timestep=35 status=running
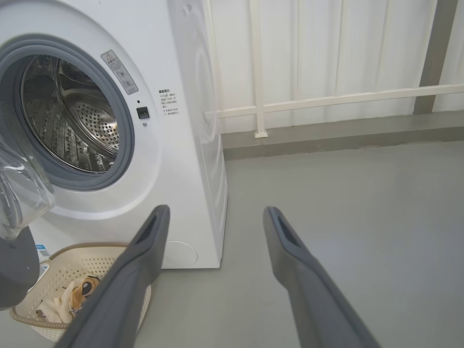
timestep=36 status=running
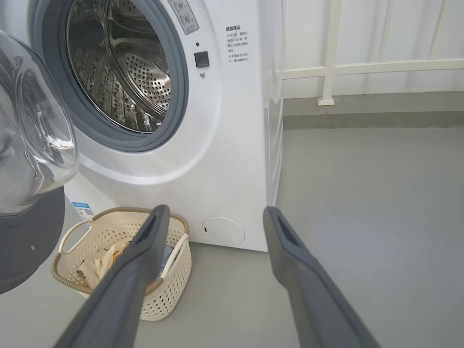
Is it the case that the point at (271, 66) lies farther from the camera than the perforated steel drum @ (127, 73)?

No

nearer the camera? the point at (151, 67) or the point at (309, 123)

The point at (151, 67)

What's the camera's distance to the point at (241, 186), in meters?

0.48 m

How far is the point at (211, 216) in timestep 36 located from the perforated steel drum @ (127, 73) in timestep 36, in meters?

0.47 m

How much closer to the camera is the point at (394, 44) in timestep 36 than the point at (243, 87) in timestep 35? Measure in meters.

0.24 m

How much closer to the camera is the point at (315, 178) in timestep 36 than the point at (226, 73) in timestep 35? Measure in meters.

0.39 m

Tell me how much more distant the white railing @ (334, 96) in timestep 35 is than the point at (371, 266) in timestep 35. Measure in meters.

0.62 m

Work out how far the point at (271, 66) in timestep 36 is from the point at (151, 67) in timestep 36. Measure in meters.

0.41 m

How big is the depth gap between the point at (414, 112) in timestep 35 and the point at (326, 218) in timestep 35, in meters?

0.50 m

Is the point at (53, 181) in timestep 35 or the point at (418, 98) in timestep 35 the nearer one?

The point at (53, 181) in timestep 35

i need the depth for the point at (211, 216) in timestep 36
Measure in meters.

0.55 m

